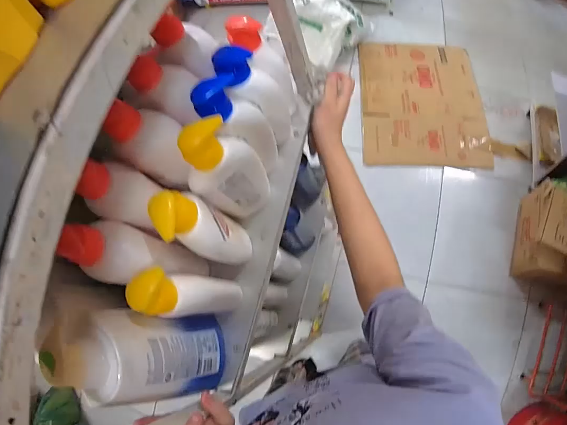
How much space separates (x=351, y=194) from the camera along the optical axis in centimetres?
40.3

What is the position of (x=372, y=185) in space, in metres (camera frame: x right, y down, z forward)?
(0.373, -0.111, 1.326)

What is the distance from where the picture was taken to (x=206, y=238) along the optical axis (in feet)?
0.882

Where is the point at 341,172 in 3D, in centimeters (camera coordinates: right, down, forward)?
(7.5, -5.2, 40.9)

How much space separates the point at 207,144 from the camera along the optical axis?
0.254 metres

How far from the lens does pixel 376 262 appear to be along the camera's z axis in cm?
36.5

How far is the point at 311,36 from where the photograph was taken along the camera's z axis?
1.371 meters

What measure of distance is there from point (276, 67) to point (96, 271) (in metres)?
0.260

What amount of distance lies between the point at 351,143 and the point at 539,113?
94.2cm

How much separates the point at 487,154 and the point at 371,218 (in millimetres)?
1201

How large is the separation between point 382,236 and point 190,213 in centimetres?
23.6

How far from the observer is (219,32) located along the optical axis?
6.901 ft

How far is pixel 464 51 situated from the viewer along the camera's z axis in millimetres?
1365

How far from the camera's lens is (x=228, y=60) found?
0.884 ft

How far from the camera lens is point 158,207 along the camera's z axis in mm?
229

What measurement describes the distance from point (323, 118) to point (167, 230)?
0.262 meters

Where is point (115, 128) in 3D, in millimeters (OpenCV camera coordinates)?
(-145, -72, 247)
